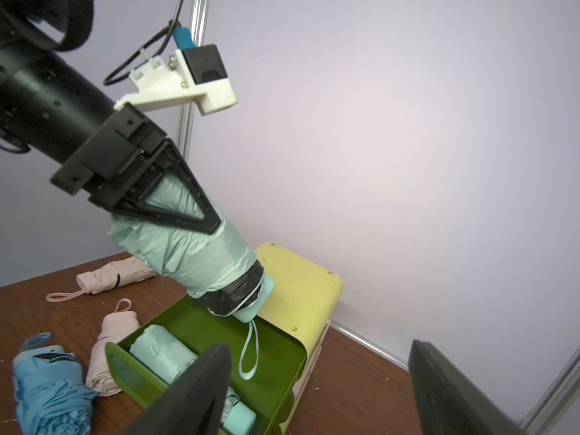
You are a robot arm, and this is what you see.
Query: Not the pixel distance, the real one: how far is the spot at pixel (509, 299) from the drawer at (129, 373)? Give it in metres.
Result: 0.717
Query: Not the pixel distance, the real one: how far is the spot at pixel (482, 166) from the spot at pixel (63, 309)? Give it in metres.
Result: 0.960
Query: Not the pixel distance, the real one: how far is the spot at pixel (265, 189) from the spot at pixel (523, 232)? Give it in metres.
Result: 0.642
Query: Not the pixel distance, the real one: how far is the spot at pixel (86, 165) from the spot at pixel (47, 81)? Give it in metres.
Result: 0.058
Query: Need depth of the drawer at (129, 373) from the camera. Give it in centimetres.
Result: 28.0
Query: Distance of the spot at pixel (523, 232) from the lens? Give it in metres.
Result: 0.491
